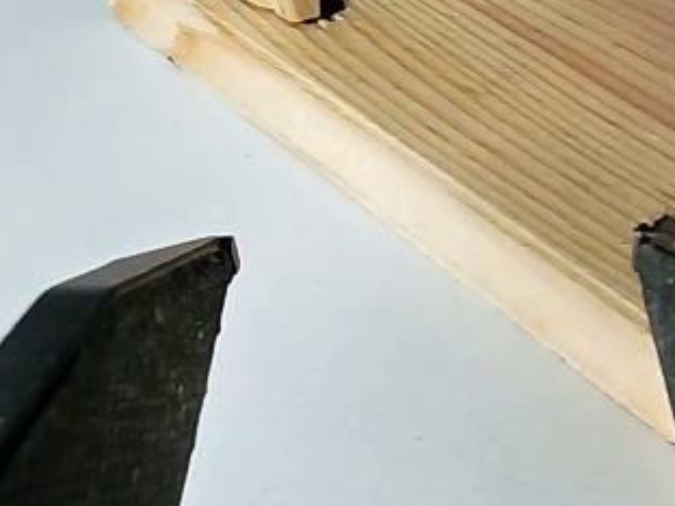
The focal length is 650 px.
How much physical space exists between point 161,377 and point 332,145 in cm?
10.4

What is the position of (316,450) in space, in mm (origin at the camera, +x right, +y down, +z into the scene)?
(-4, 40, 138)

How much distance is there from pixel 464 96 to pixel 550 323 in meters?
0.06

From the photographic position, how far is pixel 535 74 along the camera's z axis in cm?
17.2

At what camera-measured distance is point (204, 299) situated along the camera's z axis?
9.4 cm

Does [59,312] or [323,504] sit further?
[323,504]

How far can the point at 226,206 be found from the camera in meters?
0.18

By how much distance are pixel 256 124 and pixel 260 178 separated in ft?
0.07

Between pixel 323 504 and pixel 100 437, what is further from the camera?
pixel 323 504

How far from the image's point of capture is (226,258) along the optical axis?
101 millimetres

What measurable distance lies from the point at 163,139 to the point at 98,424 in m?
0.14

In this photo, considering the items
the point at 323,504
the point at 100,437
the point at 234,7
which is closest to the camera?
the point at 100,437

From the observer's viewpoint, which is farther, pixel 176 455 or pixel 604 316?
pixel 604 316

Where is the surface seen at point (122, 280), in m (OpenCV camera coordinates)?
(-0.024, 0.003, 0.078)

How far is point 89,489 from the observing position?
0.219ft

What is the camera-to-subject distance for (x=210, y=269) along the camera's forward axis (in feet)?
0.32

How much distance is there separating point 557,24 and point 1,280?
0.16 m

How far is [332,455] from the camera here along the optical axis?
138 mm

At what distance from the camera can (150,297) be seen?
0.08 m

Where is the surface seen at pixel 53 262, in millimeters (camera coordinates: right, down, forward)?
(-67, 2, 166)

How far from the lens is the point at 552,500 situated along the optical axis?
131 mm

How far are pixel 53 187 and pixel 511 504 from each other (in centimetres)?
13.8

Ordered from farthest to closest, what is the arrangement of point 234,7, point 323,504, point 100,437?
point 234,7
point 323,504
point 100,437
